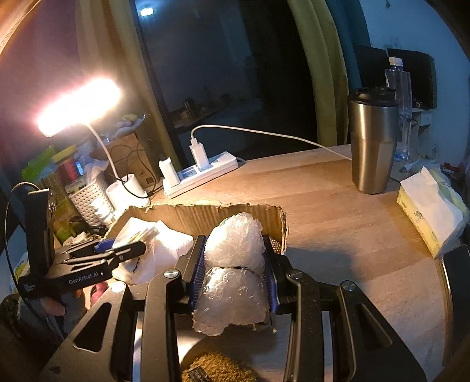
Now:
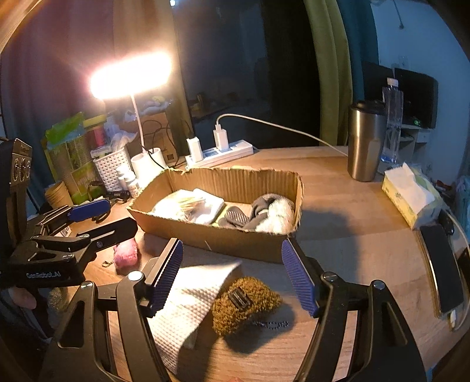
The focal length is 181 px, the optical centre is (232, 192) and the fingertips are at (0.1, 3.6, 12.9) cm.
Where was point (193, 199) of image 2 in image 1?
[155, 241]
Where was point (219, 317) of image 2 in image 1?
out of view
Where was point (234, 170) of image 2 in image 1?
[199, 206]
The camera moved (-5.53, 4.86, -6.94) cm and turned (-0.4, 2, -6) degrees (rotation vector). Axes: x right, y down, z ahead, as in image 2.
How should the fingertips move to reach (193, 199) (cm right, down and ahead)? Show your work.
Same point in image 1: (155, 241)
Lens distortion: too large to triangulate
Depth ≈ 30.1 cm
Right of the camera = (x − centre x) × depth ÷ focal length = (193 − 232) × 30.1 ÷ 181 = -6.5 cm
Down from the camera = (y − centre y) × depth ÷ focal length = (199 − 192) × 30.1 ÷ 181 = 1.2 cm
Offset = (right, down, depth) − fingertips = (-6.5, 1.2, 30.1) − (0.1, 3.6, 12.9) = (-6.6, -2.4, 17.2) cm
Between the fingers? no
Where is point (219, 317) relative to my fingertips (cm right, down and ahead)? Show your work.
Same point in image 1: out of view, so can't triangulate
Depth ≈ 14.9 cm
Right of the camera ≈ -1.3 cm
Down from the camera ≈ 12.5 cm
Offset = (right, down, depth) − fingertips = (-1.3, 12.5, 14.9) − (0.1, 3.6, 12.9) = (-1.4, 8.9, 2.0) cm
Between the fingers? no
